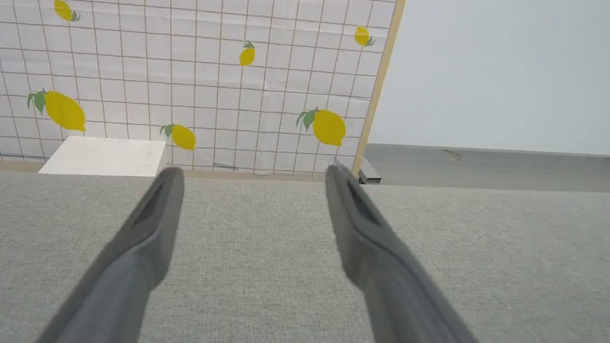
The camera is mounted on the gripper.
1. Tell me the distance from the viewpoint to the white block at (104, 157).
Around 699 millimetres.
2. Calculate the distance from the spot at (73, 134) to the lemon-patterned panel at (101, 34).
Around 243 millimetres.
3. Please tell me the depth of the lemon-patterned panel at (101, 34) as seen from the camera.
Around 646 millimetres.
